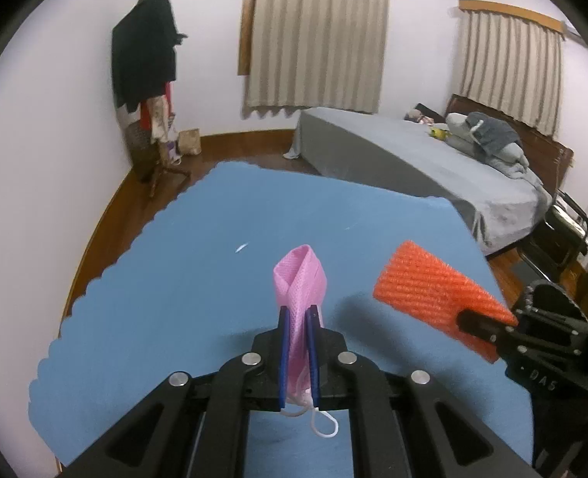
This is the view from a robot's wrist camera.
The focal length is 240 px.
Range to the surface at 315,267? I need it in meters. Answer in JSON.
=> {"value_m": 0.135}
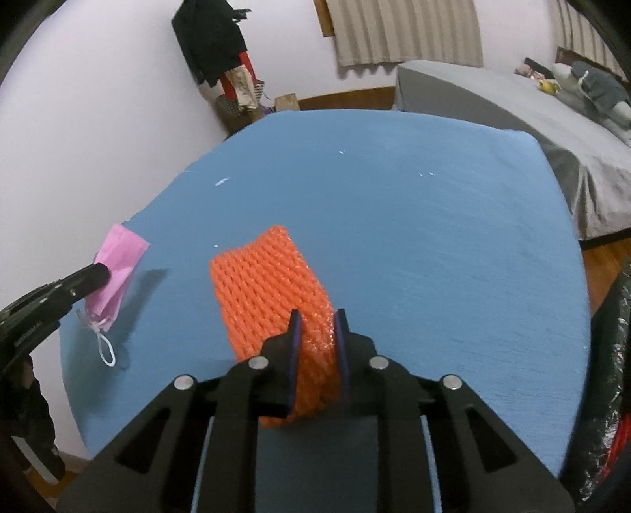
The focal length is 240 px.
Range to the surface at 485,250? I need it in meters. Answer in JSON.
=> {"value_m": 0.150}
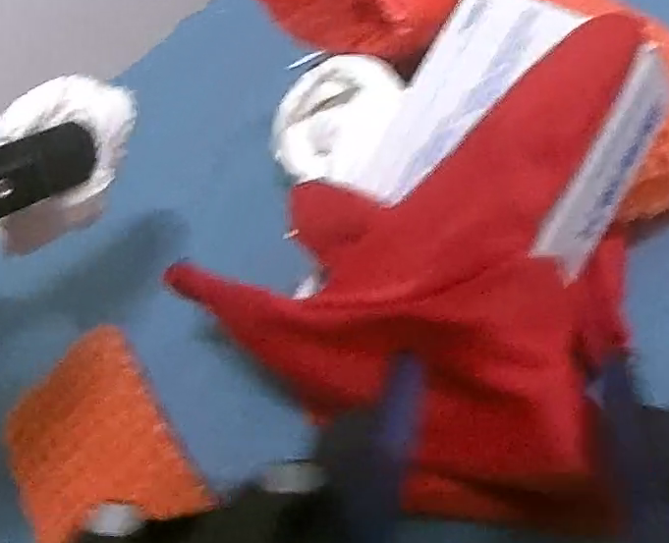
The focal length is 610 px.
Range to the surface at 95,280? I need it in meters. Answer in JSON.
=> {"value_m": 0.255}
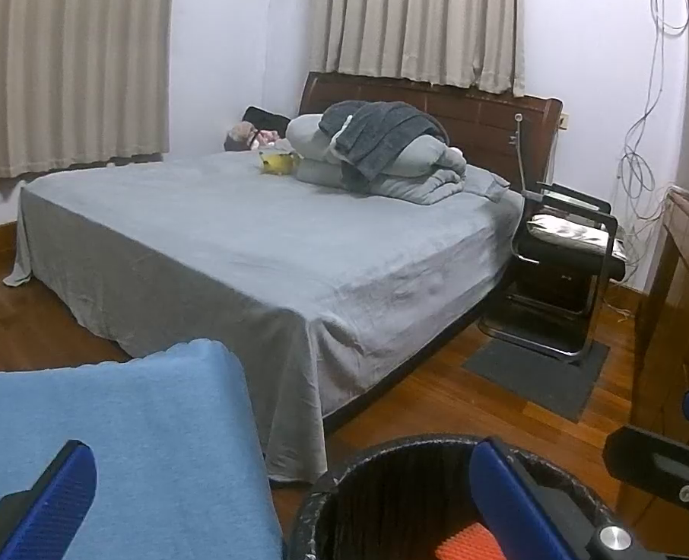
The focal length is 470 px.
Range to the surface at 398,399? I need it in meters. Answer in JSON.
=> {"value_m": 1.402}
